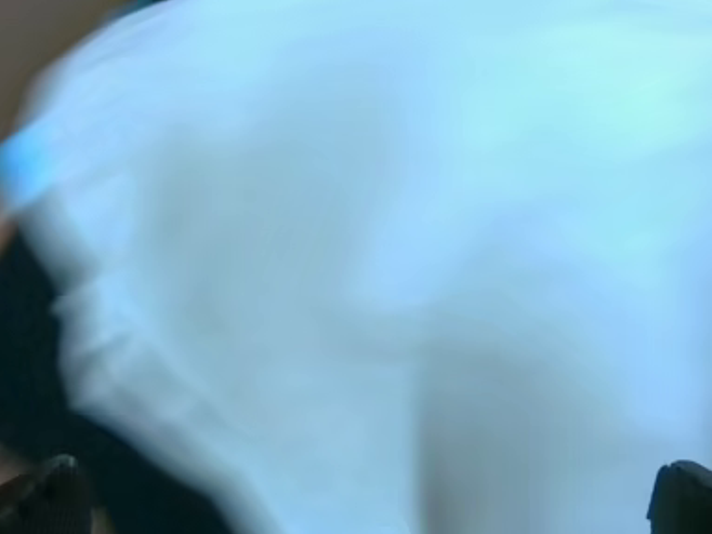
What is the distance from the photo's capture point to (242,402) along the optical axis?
0.932 ft

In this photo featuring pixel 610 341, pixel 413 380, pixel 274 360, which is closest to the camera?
pixel 610 341

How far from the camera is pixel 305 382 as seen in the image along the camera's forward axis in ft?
0.901

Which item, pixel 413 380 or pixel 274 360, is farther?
pixel 274 360

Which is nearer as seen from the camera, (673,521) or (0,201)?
(673,521)

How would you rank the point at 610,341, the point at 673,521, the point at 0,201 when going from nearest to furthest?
the point at 673,521 → the point at 610,341 → the point at 0,201

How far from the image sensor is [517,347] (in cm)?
24.7

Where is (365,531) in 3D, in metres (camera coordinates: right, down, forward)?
(0.004, 0.109, 0.248)

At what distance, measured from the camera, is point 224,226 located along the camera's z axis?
0.300 m

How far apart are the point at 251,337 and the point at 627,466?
0.556 ft

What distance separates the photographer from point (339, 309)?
27.5 cm

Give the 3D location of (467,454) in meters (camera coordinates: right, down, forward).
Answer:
(0.045, 0.076, 0.242)

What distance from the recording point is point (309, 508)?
0.852 feet

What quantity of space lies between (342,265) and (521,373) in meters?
0.092

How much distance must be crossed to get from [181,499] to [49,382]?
11.5cm

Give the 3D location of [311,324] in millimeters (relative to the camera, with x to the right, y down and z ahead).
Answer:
(-20, 27, 278)

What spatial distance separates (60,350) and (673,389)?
0.314 m

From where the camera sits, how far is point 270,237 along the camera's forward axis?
0.958 feet

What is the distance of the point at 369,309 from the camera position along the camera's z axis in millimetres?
271

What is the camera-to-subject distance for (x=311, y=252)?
0.935 feet

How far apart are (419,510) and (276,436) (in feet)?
0.239

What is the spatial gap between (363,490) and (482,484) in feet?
0.165

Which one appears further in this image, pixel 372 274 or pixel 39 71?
pixel 39 71
